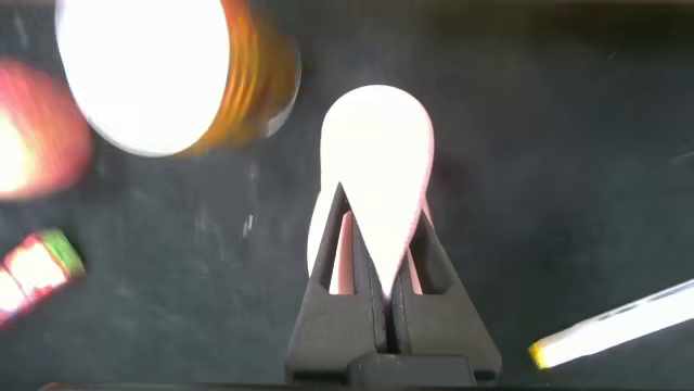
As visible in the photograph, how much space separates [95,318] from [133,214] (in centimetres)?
9.3

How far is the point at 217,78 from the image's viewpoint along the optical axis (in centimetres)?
11.7

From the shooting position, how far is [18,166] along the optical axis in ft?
0.589

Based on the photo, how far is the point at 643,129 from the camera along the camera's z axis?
0.186 metres

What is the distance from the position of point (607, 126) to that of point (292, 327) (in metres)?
0.224

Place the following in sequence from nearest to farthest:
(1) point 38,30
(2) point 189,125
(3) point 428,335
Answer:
1. (3) point 428,335
2. (2) point 189,125
3. (1) point 38,30

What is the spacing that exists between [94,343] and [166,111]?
0.775ft

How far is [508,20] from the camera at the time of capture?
0.181 metres

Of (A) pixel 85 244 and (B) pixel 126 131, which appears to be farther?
(A) pixel 85 244

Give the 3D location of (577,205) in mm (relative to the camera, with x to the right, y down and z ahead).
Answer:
(133, 4, 199)

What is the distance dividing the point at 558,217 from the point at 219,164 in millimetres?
204

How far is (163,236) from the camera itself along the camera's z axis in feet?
0.770

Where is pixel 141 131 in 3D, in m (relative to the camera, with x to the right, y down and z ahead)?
(-0.073, -0.024, 0.125)

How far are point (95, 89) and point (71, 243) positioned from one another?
6.87 inches

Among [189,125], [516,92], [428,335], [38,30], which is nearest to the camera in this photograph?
[428,335]

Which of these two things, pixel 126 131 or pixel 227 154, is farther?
pixel 227 154

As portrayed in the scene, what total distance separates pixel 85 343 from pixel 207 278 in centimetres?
12.1

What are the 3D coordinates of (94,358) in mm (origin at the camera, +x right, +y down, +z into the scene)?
(-192, 123, 268)

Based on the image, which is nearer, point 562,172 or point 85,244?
point 562,172

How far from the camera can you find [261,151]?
0.698 ft

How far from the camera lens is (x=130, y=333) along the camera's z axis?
25.8cm

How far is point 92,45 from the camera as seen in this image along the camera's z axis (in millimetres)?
119

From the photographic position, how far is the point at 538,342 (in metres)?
0.221
